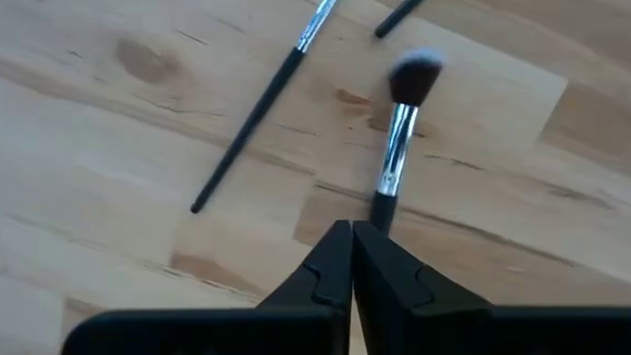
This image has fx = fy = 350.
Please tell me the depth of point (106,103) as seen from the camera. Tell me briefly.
About 18.2 cm.
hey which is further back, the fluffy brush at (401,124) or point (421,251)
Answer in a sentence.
Point (421,251) is the farther one.
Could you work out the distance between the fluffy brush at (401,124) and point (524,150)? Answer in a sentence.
It's about 6.9 cm.
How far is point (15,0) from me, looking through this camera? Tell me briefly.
Estimated at 16.9 cm.
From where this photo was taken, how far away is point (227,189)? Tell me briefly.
Estimated at 19.4 cm.
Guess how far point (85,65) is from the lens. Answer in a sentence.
Point (85,65) sits about 17.7 cm away.
